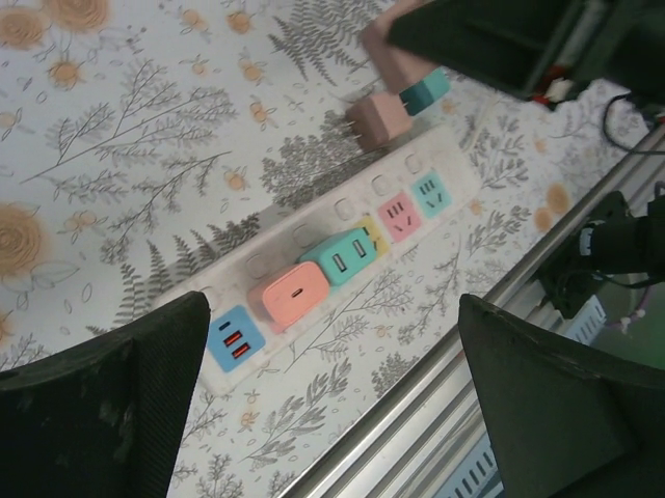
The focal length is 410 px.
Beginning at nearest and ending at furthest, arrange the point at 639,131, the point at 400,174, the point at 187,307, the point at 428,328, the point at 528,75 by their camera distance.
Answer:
1. the point at 187,307
2. the point at 528,75
3. the point at 400,174
4. the point at 428,328
5. the point at 639,131

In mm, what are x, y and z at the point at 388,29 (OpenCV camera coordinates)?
(32, -120, 221)

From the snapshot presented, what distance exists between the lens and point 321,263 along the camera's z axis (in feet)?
0.852

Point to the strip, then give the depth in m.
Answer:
(296, 230), 0.303 m

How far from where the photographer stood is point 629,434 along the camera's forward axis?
6.2 centimetres

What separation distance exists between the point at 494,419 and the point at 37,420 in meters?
0.108

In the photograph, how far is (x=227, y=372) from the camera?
0.269 m

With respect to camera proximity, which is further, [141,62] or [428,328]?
[428,328]

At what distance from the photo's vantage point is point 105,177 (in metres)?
0.279

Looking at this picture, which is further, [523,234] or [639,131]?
[639,131]

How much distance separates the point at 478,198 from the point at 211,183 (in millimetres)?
274

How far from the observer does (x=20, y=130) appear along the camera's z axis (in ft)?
0.857

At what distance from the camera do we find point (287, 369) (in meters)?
0.318

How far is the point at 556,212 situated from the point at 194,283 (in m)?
0.422

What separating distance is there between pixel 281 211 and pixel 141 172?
106 millimetres

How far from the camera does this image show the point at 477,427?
0.392 metres

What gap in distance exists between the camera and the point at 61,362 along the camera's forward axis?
0.083 meters

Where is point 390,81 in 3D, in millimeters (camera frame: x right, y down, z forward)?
(37, -100, 241)
